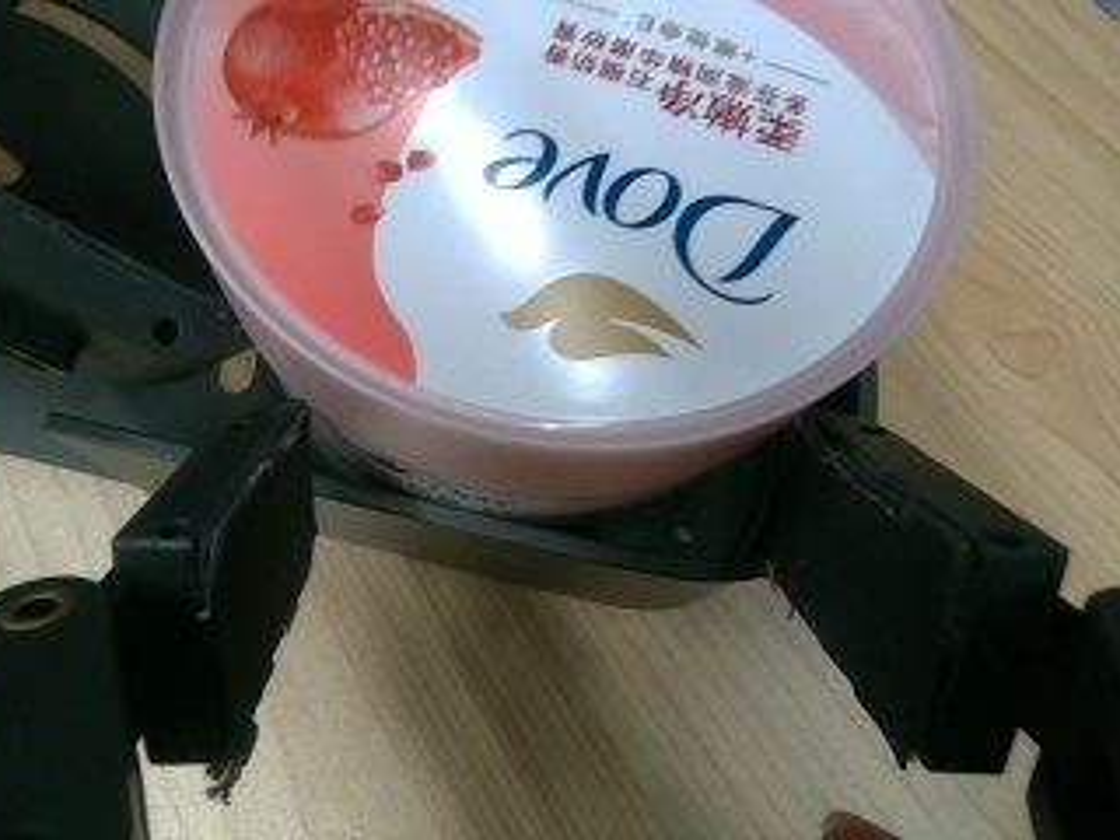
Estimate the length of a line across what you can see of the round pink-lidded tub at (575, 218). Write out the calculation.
Actual span ≈ 8.1 cm
Edges: (211, 257), (950, 257)
Span in pixels = 950 - 211 = 739 px
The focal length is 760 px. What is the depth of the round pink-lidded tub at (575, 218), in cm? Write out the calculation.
Distance from the camera = focal length × actual span / span in pixels = 760 × 8.1 / 739 = 8.3 cm
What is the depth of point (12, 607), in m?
0.065
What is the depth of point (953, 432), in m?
0.154
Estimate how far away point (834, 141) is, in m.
0.089
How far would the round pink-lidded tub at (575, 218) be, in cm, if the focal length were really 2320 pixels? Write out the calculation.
Distance from the camera = focal length × actual span / span in pixels = 2320 × 8.1 / 739 = 25.4 cm
